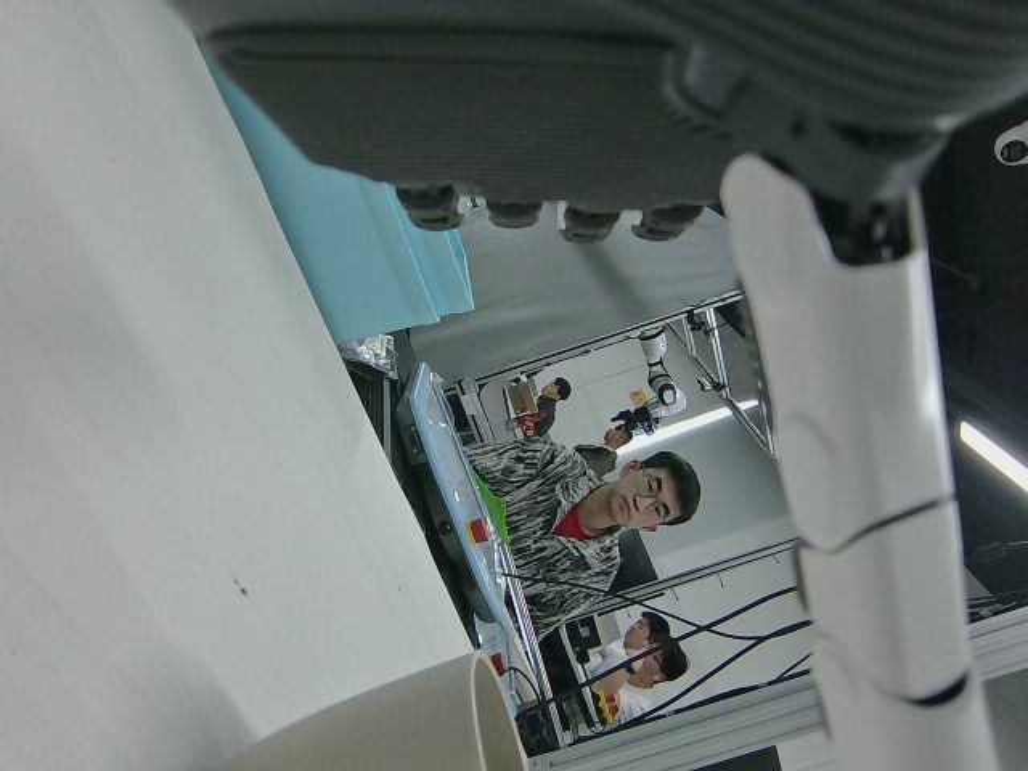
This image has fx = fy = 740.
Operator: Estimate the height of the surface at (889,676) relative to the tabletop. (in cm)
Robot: approximately 19.3 cm
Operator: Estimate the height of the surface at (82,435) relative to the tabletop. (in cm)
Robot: approximately 0.0 cm
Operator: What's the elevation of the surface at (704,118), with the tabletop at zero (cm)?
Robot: approximately 18.6 cm
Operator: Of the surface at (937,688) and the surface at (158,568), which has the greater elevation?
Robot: the surface at (937,688)
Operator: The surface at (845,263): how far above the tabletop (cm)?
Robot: approximately 19.4 cm
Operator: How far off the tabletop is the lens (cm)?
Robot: approximately 16.2 cm
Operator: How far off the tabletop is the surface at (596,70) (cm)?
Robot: approximately 17.6 cm
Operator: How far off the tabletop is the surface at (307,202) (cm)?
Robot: approximately 2.4 cm
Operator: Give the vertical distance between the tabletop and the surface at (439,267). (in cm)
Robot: approximately 10.3 cm
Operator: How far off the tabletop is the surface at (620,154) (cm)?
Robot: approximately 17.7 cm
